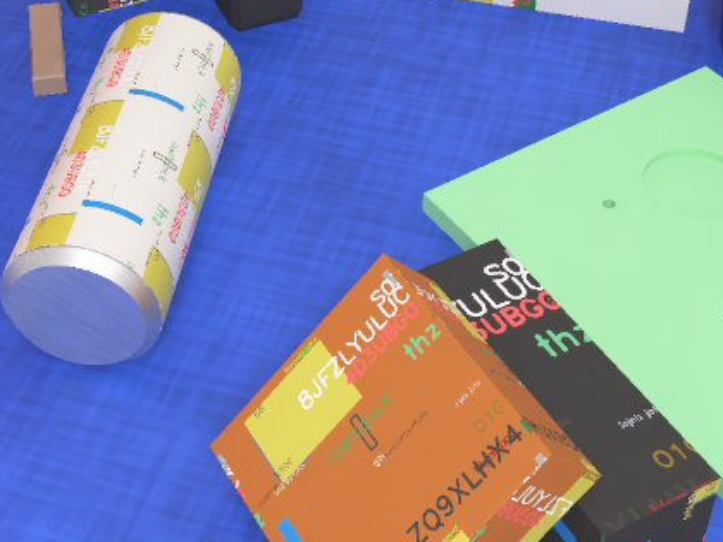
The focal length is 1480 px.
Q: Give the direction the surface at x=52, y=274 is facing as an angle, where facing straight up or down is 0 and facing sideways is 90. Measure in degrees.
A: 89 deg
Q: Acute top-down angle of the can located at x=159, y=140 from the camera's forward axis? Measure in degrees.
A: 7 deg
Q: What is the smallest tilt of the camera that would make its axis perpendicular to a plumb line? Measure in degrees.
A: 45 deg
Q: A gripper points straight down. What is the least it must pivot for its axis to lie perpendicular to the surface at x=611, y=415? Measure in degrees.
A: 0 deg
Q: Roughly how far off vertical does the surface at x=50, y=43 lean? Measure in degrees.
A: 89 deg
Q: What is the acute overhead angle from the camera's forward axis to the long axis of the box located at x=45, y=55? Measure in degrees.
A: 12 deg
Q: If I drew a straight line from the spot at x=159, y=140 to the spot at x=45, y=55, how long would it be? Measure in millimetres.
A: 122 mm
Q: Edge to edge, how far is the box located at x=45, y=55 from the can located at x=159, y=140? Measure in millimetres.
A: 27 mm
